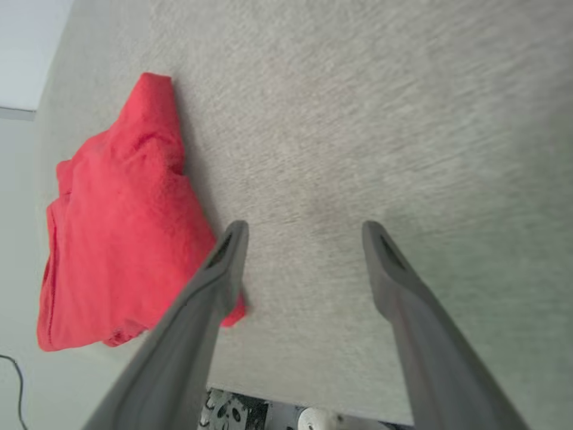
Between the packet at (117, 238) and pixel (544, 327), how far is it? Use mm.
203 millimetres
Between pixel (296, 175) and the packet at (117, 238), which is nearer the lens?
Pixel (296, 175)
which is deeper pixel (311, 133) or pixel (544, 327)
Pixel (311, 133)
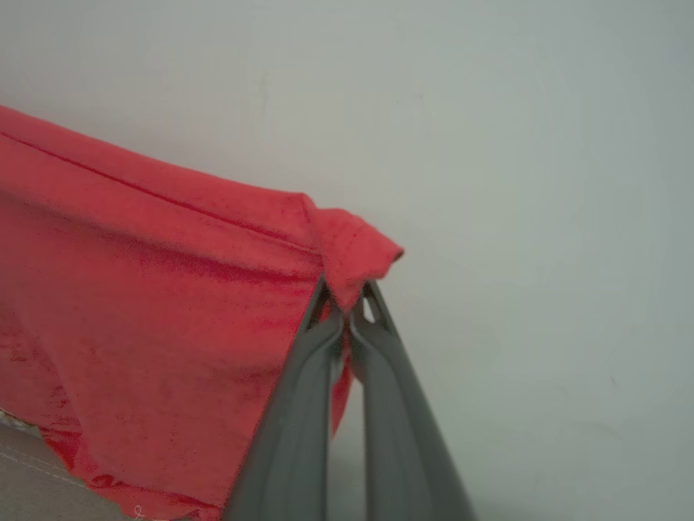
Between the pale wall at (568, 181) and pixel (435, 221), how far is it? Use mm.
79 millimetres
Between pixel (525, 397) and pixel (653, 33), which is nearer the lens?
Pixel (653, 33)
